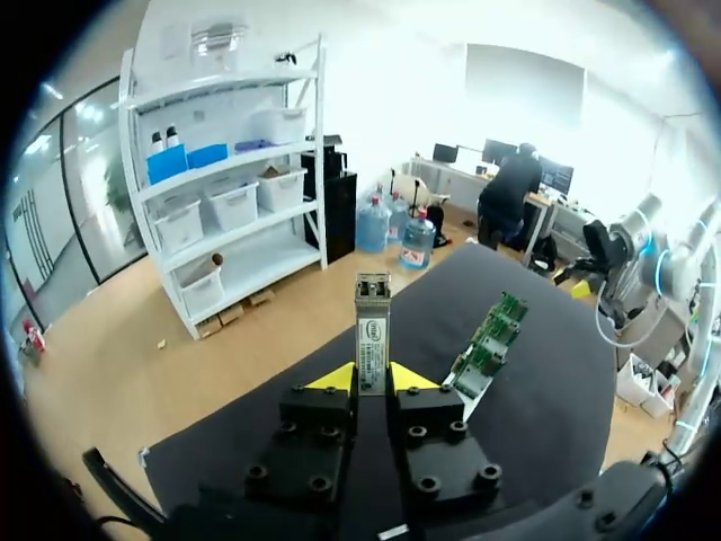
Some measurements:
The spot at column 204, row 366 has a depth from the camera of 106 cm.
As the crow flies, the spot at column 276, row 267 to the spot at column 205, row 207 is 67 cm.
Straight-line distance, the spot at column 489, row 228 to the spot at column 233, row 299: 203 cm.
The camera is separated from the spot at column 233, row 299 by 134 cm.
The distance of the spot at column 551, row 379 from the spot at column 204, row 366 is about 157 cm.
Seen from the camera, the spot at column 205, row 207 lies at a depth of 113 cm.
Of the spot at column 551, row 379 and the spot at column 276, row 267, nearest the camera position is the spot at column 551, row 379.
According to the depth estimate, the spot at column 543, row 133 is 188 cm from the camera.
